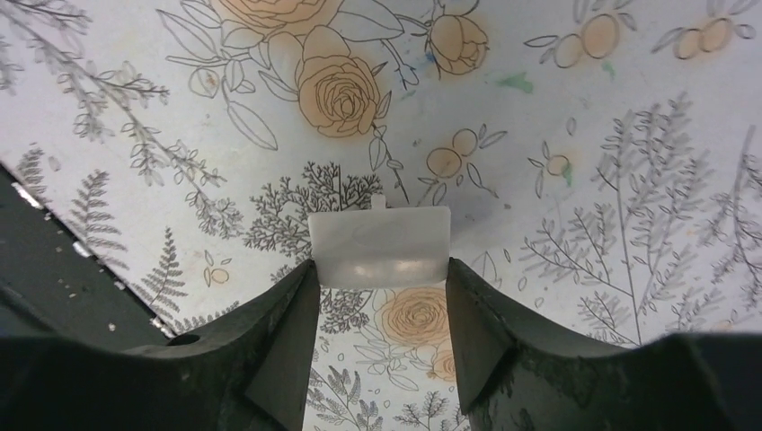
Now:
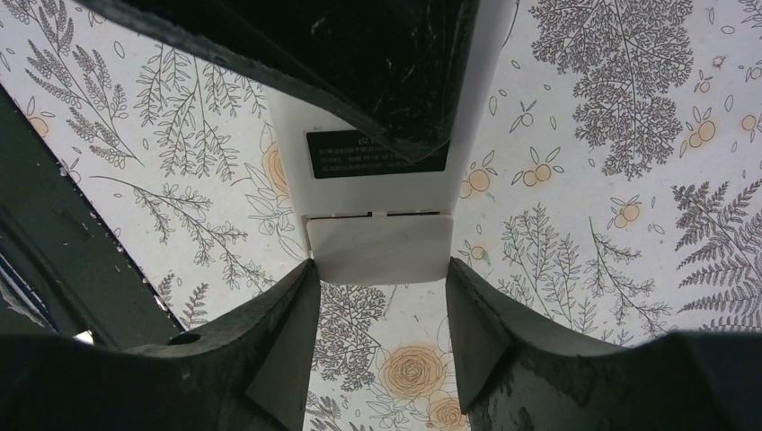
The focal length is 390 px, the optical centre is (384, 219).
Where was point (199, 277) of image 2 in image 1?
[90, 161]
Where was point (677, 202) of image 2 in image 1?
out of view
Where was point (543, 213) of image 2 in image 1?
[683, 111]
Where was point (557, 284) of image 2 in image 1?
[657, 223]
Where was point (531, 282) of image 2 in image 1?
[621, 217]
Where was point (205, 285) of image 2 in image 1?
[102, 173]
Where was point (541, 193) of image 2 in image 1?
[694, 75]
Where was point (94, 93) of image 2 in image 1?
out of view
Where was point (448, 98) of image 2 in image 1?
moved
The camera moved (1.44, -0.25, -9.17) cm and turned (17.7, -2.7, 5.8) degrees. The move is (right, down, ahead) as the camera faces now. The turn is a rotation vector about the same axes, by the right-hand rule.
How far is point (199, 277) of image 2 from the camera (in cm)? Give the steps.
Same point in image 1: (90, 161)
Lens distortion: small
With the camera's turn undone = (90, 161) rotated by (-17.7, 2.7, -5.8) degrees = (116, 311)
Parallax in x = 116 - 199 = -83 px
Pixels from centre = 116 - 384 = -268 px
Depth = (focal length * move right - pixels from centre * move ahead) / parallax = (390 * 1.44 - (-268) * (-9.17)) / (-83) = (561.6 - 2457.56) / (-83) = -1895.96 / (-83) = 22.8 cm
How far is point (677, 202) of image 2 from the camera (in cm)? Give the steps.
Same point in image 1: out of view, so can't triangulate
Depth ~ 22.8 cm
